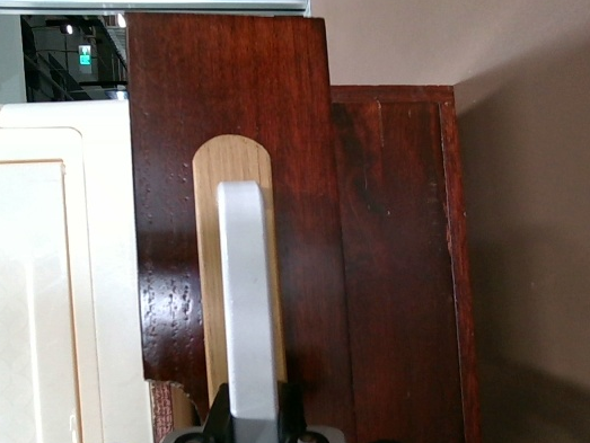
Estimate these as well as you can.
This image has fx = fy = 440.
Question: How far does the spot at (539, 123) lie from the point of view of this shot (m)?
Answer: 0.213

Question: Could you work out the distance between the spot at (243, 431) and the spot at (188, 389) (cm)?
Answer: 3.9

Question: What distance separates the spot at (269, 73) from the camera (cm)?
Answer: 17.0

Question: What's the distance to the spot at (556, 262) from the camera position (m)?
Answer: 0.206

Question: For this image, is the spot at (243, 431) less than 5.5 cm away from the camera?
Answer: no

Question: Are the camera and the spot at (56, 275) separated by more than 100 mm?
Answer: yes

